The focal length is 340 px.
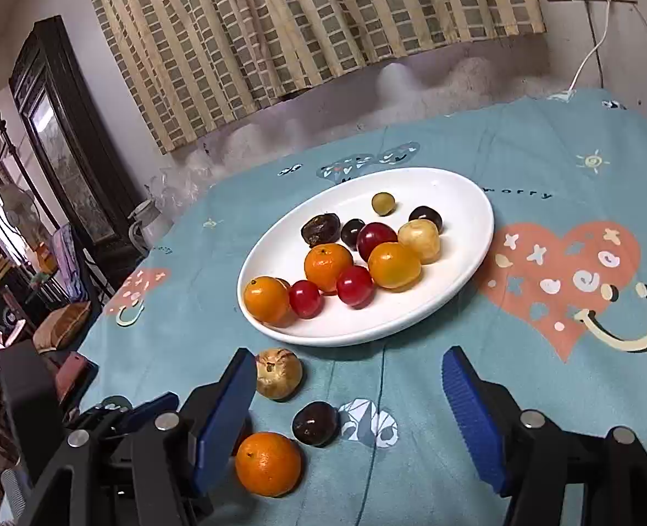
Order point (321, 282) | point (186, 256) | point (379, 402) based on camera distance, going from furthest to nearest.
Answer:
point (186, 256)
point (321, 282)
point (379, 402)

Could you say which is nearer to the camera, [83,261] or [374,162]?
[374,162]

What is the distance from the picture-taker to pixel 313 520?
0.16 metres

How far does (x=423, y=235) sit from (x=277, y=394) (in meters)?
0.17

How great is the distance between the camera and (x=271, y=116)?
3.752ft

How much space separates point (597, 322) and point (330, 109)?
1.08 metres

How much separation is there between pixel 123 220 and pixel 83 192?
310 mm

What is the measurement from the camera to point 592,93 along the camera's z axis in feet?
1.26

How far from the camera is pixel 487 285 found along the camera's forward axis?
0.24 metres

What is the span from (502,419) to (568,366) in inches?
5.46

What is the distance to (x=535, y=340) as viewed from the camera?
0.19 meters

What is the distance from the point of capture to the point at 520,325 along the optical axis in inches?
7.92

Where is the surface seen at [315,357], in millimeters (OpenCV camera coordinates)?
(-7, 76, 266)

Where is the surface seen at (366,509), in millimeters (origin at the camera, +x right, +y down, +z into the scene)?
(22, 142, 156)

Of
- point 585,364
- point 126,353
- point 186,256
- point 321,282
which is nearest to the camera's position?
point 585,364

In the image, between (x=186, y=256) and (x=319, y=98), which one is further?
(x=319, y=98)

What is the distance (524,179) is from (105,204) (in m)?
1.67

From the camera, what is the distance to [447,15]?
27.79 inches

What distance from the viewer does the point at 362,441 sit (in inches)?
7.58

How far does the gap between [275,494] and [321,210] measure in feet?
1.06

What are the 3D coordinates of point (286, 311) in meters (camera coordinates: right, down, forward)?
(-0.032, 0.041, 0.284)

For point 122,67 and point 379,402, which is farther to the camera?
point 122,67

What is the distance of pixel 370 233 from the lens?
11.71 inches
